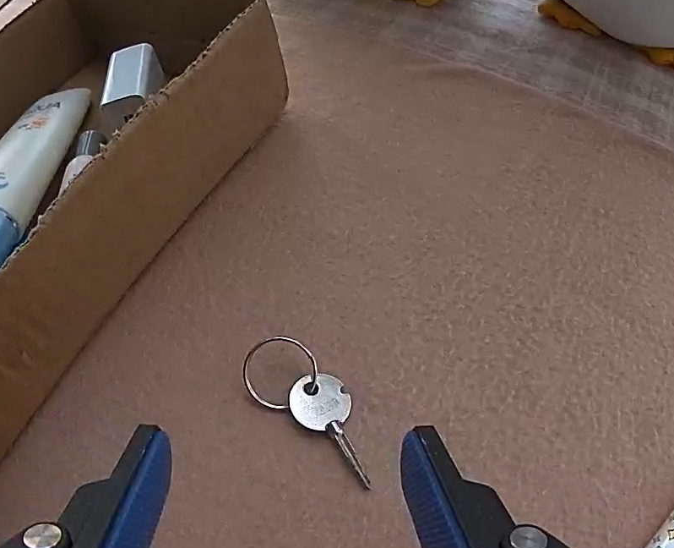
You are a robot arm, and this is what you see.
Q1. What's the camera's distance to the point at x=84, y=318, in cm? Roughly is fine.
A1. 18 centimeters, roughly.

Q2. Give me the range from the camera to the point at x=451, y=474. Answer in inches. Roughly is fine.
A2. The point at x=451, y=474 sits about 4 inches away.

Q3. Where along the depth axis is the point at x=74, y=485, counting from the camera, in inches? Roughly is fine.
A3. The camera is 6 inches from the point at x=74, y=485.

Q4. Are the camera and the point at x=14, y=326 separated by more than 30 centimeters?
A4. Nope

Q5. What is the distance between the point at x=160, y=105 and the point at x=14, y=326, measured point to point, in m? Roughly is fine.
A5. My estimate is 0.09 meters.

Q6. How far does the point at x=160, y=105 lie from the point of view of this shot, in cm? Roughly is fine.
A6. Approximately 17 centimeters.

